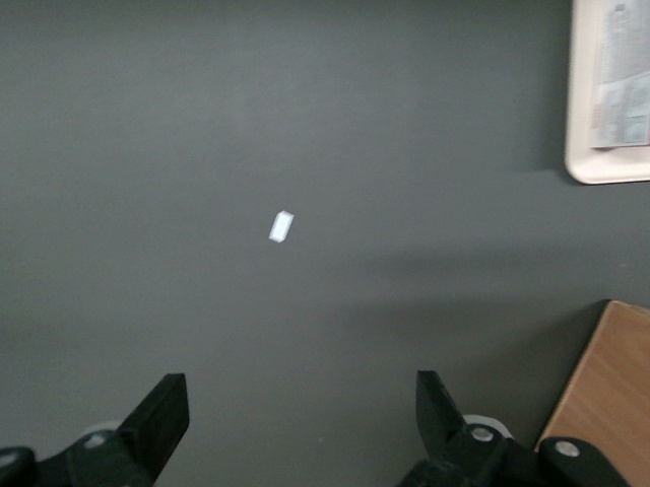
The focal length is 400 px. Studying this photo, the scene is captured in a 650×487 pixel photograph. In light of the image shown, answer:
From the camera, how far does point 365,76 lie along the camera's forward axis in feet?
1.569

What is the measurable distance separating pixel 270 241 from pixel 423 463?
0.457 metres

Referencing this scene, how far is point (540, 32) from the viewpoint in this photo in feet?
1.500

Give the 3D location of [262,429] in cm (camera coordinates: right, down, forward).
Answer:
(-9.8, 27.3, 59.1)

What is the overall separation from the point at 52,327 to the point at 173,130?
34.5cm

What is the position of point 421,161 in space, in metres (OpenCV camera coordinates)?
(0.119, -0.110, 0.496)

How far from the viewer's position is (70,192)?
529mm

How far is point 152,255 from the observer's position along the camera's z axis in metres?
0.542

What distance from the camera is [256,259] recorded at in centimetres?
53.6

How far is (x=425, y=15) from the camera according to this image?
461 millimetres

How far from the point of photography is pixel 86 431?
61.0cm

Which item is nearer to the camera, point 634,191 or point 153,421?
point 153,421

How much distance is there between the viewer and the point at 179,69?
1.601ft

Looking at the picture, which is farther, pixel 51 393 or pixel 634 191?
pixel 51 393

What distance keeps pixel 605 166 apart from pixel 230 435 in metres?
0.636

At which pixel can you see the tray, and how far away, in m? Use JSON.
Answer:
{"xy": [581, 170], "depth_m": 0.484}

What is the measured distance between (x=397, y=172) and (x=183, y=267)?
1.037ft

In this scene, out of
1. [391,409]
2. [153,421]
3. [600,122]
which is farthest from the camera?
[391,409]
